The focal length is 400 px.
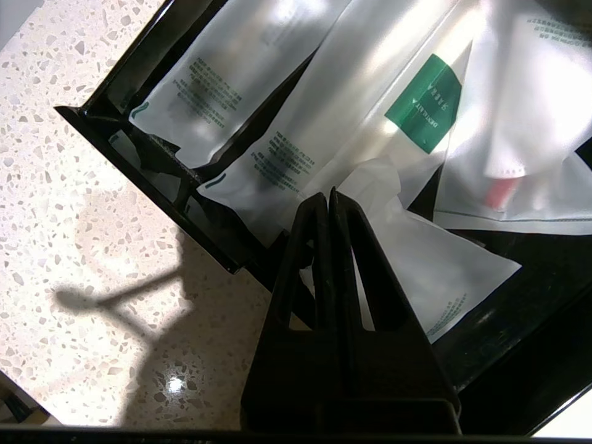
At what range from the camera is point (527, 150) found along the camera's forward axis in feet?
0.498

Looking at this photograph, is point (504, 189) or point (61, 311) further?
point (61, 311)

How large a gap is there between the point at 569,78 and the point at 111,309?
219 millimetres

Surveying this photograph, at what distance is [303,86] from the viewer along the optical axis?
157 millimetres

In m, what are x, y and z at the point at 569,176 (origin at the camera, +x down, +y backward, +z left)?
(-0.018, -0.153, -0.104)

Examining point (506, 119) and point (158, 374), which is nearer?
point (506, 119)

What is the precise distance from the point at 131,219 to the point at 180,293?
0.143ft

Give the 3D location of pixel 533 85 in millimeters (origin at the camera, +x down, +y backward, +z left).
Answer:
(-49, -144, -85)

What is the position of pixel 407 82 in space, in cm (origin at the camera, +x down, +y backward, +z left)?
(-5.3, -15.4, -4.2)

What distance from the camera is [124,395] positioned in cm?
20.6

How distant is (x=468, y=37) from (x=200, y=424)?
215mm

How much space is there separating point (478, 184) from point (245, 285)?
4.49 inches

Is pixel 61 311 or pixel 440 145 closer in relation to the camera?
pixel 440 145

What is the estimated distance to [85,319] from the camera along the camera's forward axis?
0.661 feet

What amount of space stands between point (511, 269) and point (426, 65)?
88mm

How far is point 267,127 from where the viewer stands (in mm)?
174

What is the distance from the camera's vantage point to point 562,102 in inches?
5.57

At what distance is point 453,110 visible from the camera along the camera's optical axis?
6.29 inches

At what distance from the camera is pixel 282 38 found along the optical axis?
6.31 inches

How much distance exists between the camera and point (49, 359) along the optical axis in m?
0.205

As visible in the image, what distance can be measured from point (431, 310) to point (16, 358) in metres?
0.208
